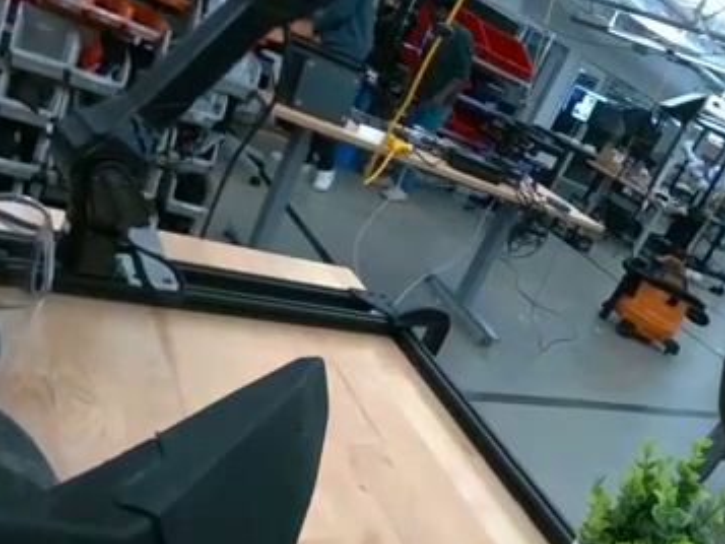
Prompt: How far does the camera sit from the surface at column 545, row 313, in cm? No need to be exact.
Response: 386

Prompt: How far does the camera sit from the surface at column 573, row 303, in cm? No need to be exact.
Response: 430

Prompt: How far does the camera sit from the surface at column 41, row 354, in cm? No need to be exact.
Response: 57

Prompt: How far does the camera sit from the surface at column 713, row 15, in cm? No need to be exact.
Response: 476

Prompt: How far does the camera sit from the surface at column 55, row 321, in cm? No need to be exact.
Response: 62

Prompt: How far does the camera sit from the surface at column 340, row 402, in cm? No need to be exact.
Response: 67

